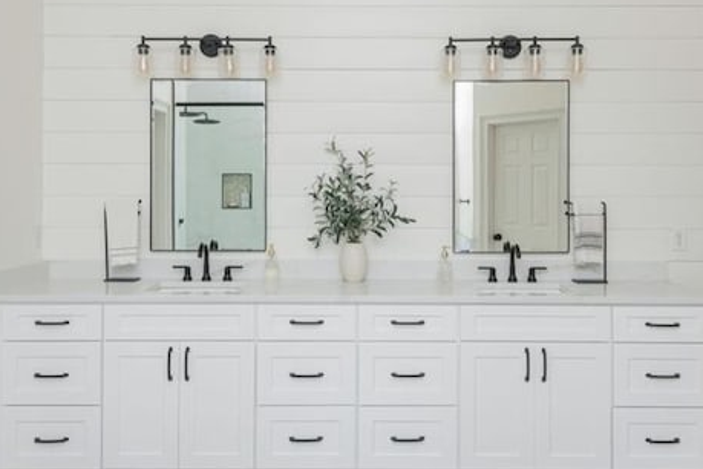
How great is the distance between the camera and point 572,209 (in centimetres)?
384

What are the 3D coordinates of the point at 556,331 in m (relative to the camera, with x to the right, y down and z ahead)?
(0.91, 0.43, 3.25)

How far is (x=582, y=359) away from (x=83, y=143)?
271 cm

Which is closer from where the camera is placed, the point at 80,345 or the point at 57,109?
the point at 80,345

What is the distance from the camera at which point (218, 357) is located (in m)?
3.28

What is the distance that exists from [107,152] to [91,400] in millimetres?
1321

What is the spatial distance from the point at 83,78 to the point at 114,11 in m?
0.39

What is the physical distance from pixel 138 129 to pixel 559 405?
2503 millimetres

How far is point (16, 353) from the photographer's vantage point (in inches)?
129

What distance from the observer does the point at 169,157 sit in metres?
3.88

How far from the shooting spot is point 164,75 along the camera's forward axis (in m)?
3.89

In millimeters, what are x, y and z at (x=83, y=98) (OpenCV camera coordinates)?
(-1400, -708, 3881)

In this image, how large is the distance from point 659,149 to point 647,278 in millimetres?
675

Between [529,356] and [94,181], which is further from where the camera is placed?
[94,181]

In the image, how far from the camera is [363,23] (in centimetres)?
385

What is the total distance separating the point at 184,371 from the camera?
3266 mm

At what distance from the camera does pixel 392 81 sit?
3.86 metres

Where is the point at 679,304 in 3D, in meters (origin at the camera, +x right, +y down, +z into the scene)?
(1.44, 0.31, 3.23)

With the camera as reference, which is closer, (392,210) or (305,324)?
(305,324)

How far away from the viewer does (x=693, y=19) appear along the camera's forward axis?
12.5 feet

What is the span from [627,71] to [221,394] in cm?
261
